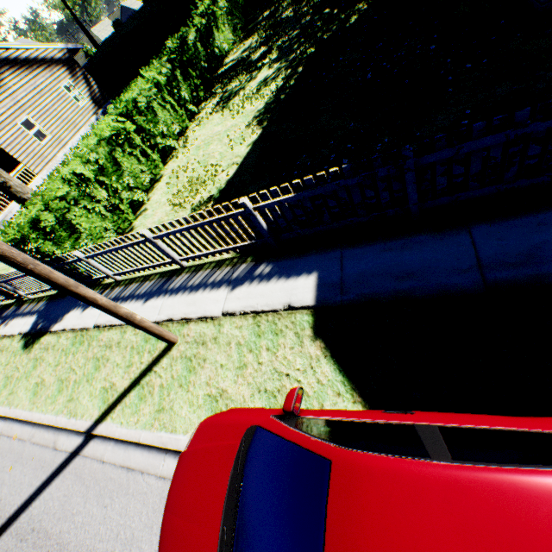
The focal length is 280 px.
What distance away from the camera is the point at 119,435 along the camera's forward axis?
4621 mm

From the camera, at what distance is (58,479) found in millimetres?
4867

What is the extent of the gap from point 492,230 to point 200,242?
16.3 ft

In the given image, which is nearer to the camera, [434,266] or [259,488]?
[259,488]

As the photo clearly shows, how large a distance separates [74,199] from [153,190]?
2.97m

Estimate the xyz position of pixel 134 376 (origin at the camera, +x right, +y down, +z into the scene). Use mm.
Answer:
(-2670, 1903, 5227)

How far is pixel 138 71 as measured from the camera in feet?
95.7

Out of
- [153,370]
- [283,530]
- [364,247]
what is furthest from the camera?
[153,370]

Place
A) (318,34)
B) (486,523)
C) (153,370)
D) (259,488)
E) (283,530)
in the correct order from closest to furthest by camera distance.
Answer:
(486,523) → (283,530) → (259,488) → (153,370) → (318,34)

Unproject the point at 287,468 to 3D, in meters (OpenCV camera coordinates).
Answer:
(0.09, 1.42, 2.03)

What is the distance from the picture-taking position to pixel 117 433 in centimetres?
467

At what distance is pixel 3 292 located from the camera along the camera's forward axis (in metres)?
10.0

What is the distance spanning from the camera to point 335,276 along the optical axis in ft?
14.5

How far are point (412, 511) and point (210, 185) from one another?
8515 millimetres

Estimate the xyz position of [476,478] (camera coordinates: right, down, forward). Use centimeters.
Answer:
(102, 103, 141)

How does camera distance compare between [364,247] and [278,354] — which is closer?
[278,354]

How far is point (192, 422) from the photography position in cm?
413

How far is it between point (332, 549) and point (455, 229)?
154 inches

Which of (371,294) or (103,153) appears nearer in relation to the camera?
(371,294)

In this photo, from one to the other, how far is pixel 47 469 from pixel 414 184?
793cm

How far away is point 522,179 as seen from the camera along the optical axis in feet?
12.0

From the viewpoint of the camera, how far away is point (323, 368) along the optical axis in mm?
3674

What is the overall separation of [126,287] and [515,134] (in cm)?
799
